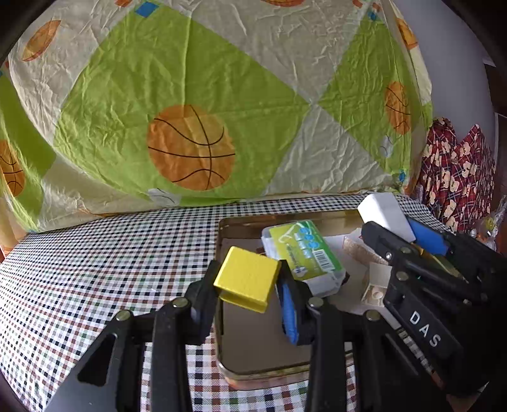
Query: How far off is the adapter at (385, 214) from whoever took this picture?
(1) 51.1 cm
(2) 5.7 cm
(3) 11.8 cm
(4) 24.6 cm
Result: 3
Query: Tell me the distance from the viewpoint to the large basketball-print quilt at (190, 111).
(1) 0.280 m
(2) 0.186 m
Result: 1
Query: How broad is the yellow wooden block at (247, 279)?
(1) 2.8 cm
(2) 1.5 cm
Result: 1
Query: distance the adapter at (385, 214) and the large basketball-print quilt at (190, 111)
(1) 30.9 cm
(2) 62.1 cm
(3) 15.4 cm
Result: 1
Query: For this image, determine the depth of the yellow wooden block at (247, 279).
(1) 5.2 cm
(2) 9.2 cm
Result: 2
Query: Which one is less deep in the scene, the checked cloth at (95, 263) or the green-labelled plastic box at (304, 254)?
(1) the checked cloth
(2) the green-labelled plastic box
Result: 2
